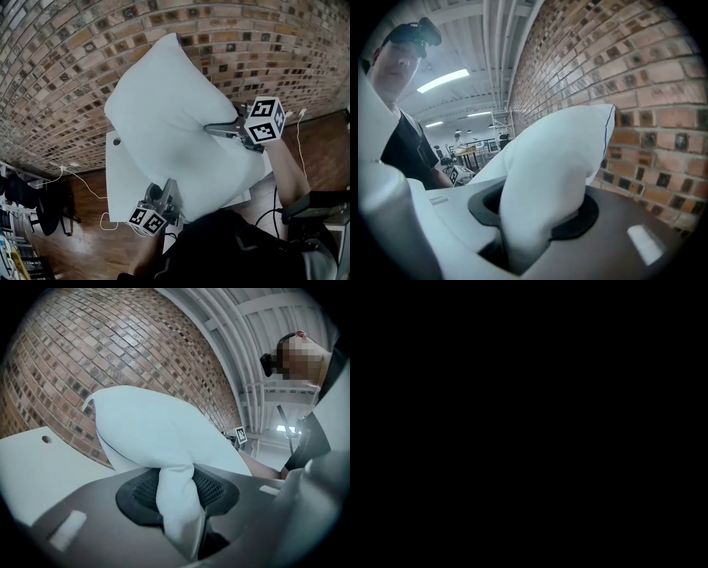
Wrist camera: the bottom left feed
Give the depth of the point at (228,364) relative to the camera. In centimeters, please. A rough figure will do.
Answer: About 110 cm
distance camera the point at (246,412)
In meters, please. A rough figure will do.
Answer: About 1.81 m
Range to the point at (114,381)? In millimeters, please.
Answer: About 358 mm
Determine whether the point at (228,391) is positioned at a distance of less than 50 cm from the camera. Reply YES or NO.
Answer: NO
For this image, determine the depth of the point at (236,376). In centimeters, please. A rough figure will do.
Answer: About 130 cm
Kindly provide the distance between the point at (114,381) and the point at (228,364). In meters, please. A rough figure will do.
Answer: About 1.68 m
